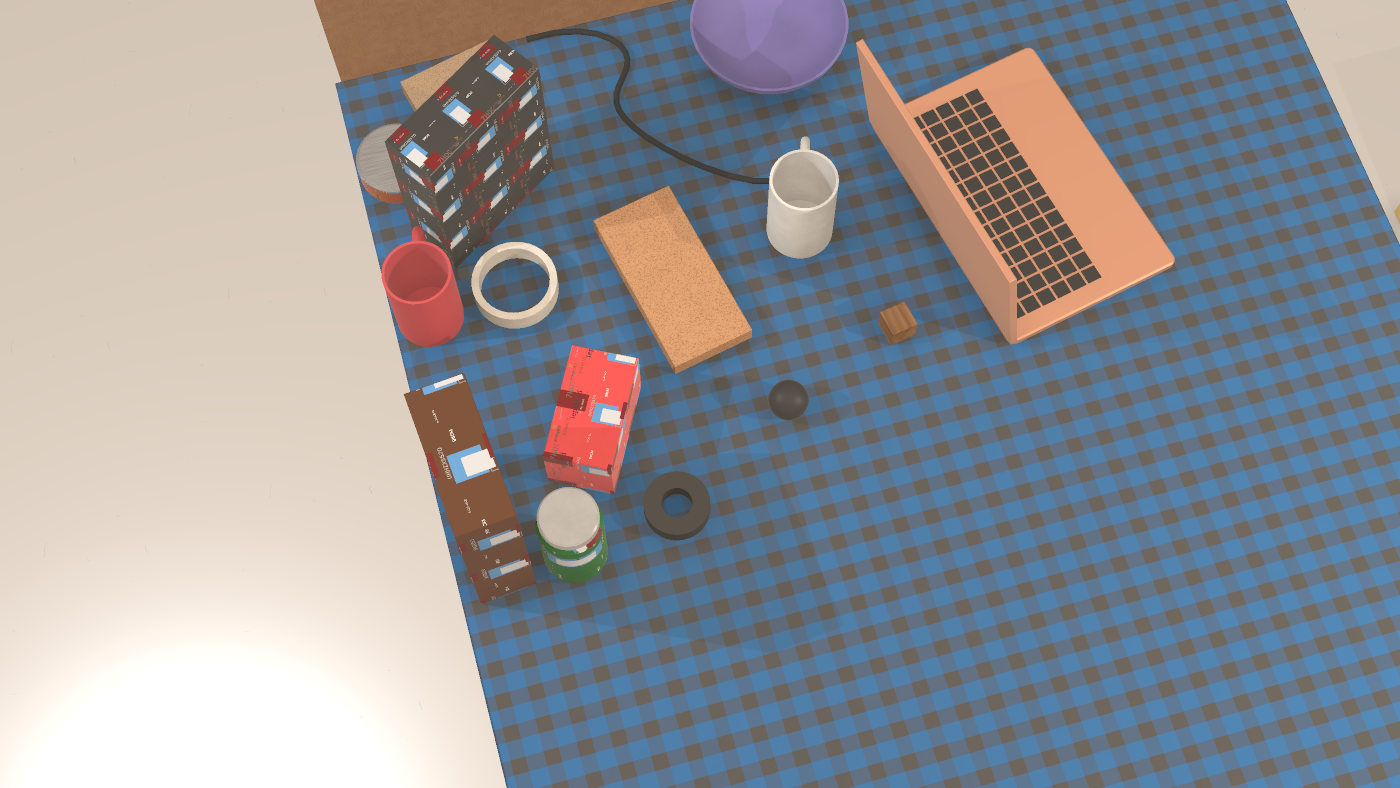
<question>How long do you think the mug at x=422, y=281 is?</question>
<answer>Judging from the image, the mug at x=422, y=281 is about 0.11 metres long.</answer>
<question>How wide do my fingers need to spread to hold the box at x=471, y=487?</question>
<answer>Measured across, the box at x=471, y=487 comes to 0.06 metres.</answer>
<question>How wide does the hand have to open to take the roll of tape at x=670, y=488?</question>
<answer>The roll of tape at x=670, y=488 is roughly 0.07 metres across.</answer>
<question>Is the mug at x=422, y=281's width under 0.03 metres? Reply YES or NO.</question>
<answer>NO</answer>
